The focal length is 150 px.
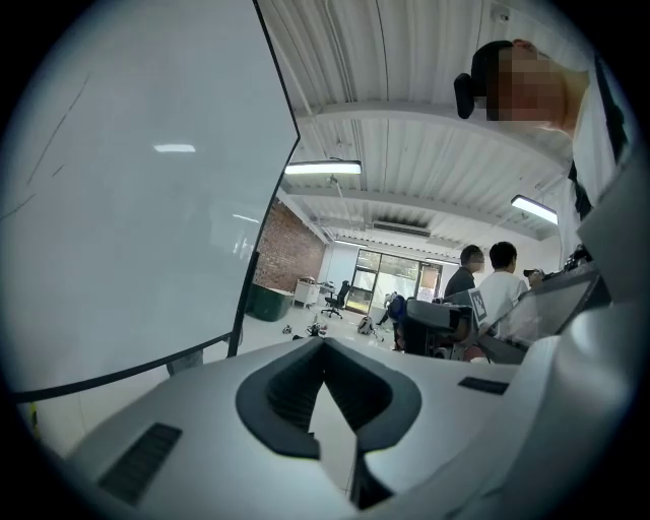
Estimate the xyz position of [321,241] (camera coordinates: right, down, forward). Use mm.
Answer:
(-113, -595, 5277)

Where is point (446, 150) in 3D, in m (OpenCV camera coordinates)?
(1.542, -1.366, 1.392)

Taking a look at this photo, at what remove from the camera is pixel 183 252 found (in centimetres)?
26.6

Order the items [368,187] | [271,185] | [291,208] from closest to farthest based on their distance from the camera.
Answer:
[271,185], [368,187], [291,208]

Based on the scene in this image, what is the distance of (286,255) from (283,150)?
11.288 ft

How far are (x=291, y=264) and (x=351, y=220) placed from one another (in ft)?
7.18

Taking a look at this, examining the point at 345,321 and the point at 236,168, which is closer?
the point at 236,168

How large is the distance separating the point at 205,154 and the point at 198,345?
0.50 metres

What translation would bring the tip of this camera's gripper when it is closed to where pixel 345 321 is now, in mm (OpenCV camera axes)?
(613, 1808, 4172)

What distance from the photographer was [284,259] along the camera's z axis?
382.0 cm

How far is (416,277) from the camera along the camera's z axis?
4464 mm

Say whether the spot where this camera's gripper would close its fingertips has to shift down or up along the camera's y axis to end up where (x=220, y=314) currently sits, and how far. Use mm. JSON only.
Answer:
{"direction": "down", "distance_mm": 131}

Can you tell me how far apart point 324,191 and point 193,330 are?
10.958 ft

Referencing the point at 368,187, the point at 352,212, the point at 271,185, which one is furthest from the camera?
the point at 352,212

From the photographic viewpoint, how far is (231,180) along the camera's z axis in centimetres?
34.8

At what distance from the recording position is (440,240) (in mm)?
3897

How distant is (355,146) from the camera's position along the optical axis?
187.2cm

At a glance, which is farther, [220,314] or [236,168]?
[220,314]

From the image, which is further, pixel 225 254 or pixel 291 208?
pixel 291 208

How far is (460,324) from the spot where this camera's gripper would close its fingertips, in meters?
0.23

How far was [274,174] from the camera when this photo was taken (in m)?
0.54

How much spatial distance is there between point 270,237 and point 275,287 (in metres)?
1.34

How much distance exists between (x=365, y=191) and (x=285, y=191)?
5.923 feet

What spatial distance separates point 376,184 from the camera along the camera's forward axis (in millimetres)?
2612

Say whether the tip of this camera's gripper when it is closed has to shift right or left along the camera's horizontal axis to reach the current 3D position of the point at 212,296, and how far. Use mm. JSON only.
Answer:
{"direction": "left", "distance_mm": 335}

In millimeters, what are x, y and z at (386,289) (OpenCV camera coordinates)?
(2014, 1036, 4735)

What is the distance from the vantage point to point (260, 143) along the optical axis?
400mm
